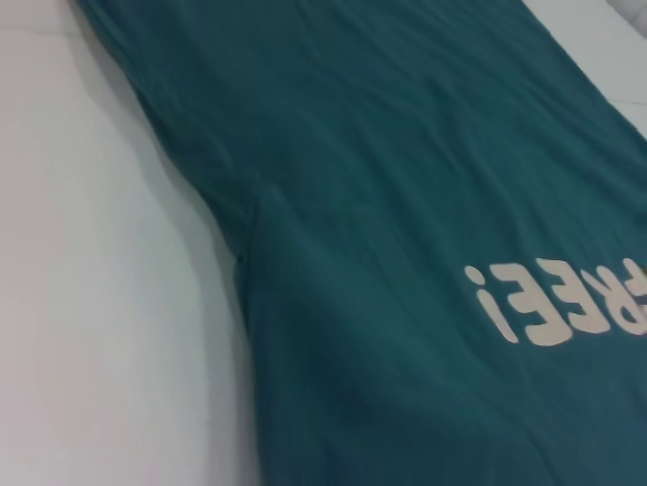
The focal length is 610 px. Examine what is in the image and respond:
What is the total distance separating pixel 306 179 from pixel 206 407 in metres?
0.144

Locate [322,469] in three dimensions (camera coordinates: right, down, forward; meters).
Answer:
(0.002, 0.078, 0.218)

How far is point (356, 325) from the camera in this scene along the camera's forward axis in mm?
254

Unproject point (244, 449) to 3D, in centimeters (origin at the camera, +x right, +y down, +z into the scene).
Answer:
(-2.6, 7.2, 22.1)

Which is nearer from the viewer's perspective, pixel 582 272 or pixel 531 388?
pixel 531 388

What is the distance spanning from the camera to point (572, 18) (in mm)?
777

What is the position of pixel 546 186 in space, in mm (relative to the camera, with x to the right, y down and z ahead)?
(164, -43, 444)

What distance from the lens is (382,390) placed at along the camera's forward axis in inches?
9.55

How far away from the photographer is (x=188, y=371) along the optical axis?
9.09 inches

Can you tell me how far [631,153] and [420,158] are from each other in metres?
0.262

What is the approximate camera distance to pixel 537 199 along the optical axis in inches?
16.76

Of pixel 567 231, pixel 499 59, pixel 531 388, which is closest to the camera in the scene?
pixel 531 388

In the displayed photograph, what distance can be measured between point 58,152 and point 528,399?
0.792ft

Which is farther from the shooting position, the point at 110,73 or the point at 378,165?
the point at 378,165

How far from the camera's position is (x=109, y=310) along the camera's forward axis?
0.233m

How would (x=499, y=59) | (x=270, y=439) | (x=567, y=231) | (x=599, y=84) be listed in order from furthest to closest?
(x=599, y=84) > (x=499, y=59) > (x=567, y=231) > (x=270, y=439)

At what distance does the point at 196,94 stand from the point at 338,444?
0.206m

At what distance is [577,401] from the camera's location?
307 millimetres

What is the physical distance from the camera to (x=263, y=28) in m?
0.418

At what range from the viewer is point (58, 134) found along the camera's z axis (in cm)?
28.1

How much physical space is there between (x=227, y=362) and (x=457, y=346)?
115 millimetres

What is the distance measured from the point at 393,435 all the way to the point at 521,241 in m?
0.192

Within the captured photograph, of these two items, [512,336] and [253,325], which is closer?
[253,325]
